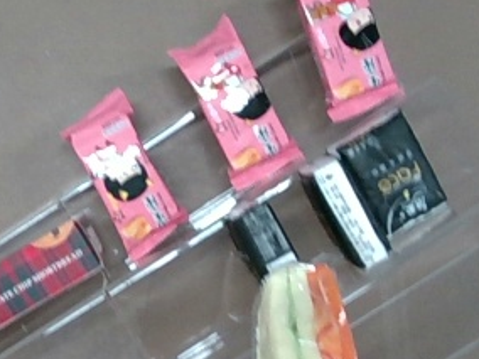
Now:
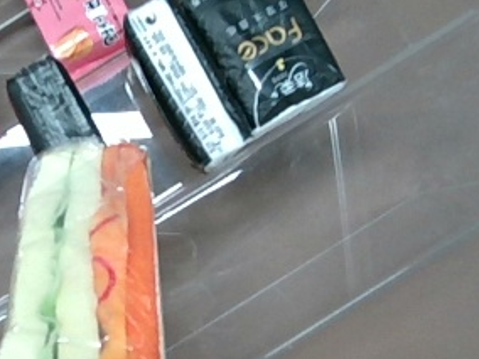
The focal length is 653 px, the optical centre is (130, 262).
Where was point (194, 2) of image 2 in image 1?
[350, 152]
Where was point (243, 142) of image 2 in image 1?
[386, 254]
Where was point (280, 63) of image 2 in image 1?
[406, 192]
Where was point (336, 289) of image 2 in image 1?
[418, 314]
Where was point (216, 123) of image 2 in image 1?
[370, 243]
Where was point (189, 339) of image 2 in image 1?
hidden
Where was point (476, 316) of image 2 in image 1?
out of view
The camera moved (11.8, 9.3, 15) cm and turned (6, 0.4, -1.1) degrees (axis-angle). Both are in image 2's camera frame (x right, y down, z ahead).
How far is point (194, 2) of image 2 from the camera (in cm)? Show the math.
Same point in image 1: (350, 152)
Lens distortion: small
Without the rotation = (350, 152) rotated by (-6, -0.4, 1.1) degrees = (344, 226)
Parallax in y = 226 − 2 = 224 px
Pixels from centre = 226 − 262 = -36 px
Depth = (focal length × move down − pixels from centre × move ahead) ÷ parallax = (653 × 9.3 − (-36) × 15) ÷ 224 = (6072.9 − (-540)) ÷ 224 = 6612.9 ÷ 224 = 29.5 cm
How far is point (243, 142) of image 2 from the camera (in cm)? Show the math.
Same point in image 1: (386, 254)
Lens distortion: small
Without the rotation = (386, 254) rotated by (-6, -0.4, 1.1) degrees = (381, 327)
Parallax in y = 327 − 142 = 185 px
Pixels from centre = 327 − 262 = 65 px
Depth = (focal length × move down − pixels from centre × move ahead) ÷ parallax = (653 × 9.3 − 65 × 15) ÷ 185 = (6072.9 − 975) ÷ 185 = 5097.9 ÷ 185 = 27.6 cm
